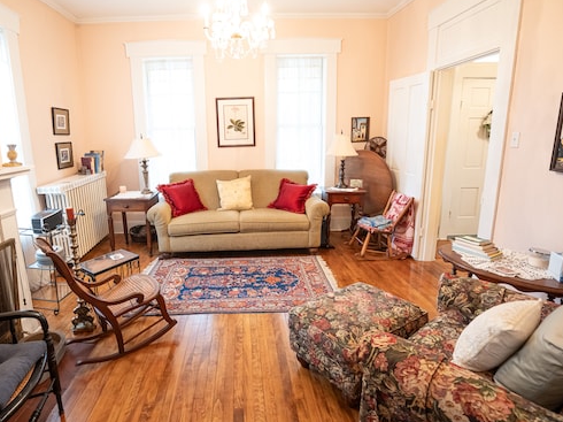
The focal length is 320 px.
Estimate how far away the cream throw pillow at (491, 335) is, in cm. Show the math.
Edges: (467, 369), (537, 299)
Actual size ≈ 37.4 cm
Apparent size = √((537 - 467)² + (369 - 299)²) = 99 px
Depth = focal length · actual size / apparent size = 320 · 37.4 / 99 = 120.9 cm
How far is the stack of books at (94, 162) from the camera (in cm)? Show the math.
Edges: (92, 150), (92, 173)
Actual size ≈ 29.9 cm
Apparent size = 173 - 150 = 23 px
Depth = focal length · actual size / apparent size = 320 · 29.9 / 23 = 416.0 cm
